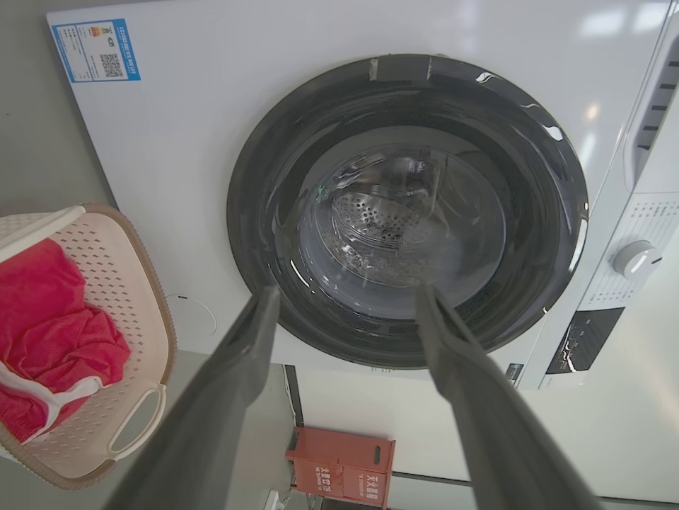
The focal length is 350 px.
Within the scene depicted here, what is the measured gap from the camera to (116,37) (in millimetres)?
440

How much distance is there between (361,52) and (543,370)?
1.947 feet

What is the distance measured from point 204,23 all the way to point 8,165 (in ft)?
0.982

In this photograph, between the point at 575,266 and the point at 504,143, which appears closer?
the point at 504,143

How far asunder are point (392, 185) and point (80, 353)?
0.473 metres

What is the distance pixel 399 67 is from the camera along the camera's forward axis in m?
0.377

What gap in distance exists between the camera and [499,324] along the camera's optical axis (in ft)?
1.714

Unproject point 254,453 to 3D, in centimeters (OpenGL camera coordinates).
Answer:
(-32.4, -76.3, -130.5)

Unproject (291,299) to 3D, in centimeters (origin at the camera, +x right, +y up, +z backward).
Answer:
(-7.8, -7.4, -58.0)

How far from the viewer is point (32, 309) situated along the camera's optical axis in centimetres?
43.2

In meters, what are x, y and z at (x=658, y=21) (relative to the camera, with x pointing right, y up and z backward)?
(0.332, 0.244, -0.339)

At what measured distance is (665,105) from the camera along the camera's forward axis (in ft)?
1.233

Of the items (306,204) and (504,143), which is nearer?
(504,143)

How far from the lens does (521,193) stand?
0.432 meters

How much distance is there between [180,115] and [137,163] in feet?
0.370

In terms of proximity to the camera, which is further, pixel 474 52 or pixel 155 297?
pixel 155 297

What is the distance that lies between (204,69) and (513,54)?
0.361m

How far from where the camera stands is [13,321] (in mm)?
408

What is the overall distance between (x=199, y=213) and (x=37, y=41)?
295mm

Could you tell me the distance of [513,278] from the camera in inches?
19.37

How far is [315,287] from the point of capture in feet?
1.920
